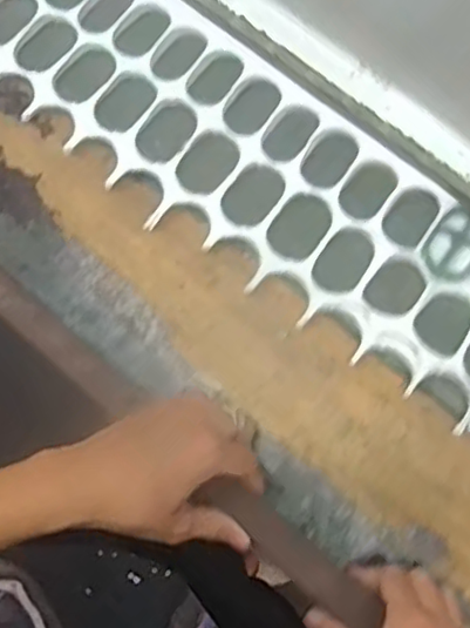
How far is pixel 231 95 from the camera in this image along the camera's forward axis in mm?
592

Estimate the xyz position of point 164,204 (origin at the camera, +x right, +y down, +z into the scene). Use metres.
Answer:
(-0.059, -0.094, 0.588)

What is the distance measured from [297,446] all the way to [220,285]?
14.5cm

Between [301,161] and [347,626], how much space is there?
35.4cm

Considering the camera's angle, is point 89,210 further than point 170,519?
Yes

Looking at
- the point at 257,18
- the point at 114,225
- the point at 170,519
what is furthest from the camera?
the point at 114,225

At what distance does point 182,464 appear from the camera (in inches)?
18.01

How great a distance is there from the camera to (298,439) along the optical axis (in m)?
0.559

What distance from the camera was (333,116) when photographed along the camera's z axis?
57.8 cm

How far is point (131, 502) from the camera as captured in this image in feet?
1.490

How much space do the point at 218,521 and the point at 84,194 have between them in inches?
11.71

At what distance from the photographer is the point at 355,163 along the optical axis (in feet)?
1.862

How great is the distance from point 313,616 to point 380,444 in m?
0.132

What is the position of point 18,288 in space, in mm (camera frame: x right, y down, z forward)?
(-175, -23, 575)

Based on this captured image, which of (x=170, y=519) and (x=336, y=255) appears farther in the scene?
(x=336, y=255)

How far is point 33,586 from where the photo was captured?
393mm

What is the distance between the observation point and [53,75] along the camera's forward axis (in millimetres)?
619

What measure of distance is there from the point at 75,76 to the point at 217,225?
0.634ft

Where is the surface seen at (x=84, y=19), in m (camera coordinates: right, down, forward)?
(-0.137, -0.271, 0.624)

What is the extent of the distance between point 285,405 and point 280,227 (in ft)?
0.477

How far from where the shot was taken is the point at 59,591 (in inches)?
15.76

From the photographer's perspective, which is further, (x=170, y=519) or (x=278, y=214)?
(x=278, y=214)

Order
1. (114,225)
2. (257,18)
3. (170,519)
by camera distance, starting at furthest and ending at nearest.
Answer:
1. (114,225)
2. (257,18)
3. (170,519)
